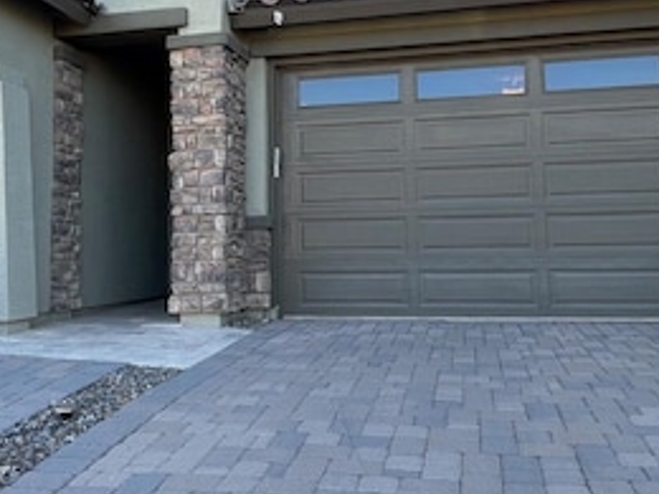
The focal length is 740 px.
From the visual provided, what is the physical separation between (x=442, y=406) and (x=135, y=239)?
18.5 ft

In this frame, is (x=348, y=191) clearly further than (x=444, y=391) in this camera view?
Yes

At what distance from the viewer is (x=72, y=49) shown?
292 inches

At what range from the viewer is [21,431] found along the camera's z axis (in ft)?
12.9

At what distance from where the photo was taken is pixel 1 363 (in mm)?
5272

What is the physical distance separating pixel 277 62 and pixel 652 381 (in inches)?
182

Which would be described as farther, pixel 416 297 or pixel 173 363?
pixel 416 297

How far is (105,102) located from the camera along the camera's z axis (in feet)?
26.8

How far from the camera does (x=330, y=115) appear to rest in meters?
7.47

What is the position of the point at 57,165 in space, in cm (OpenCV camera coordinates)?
(-271, -82, 722)

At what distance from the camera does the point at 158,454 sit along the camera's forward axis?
356 centimetres

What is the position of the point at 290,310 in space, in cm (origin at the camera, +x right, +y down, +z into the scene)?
(-41, 61, 755)

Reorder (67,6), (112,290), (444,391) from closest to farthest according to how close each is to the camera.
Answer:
(444,391), (67,6), (112,290)

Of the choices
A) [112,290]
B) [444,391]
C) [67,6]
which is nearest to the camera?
[444,391]

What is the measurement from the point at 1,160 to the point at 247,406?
3.38 meters

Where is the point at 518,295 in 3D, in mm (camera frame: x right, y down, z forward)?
(1772, 427, 7128)

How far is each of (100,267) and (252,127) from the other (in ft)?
7.74

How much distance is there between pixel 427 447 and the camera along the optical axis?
3645mm

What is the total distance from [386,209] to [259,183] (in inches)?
51.2

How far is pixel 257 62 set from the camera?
7.44 meters

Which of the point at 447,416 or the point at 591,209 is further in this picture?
the point at 591,209

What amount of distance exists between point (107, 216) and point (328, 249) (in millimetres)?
2633

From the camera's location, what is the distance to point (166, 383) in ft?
15.7
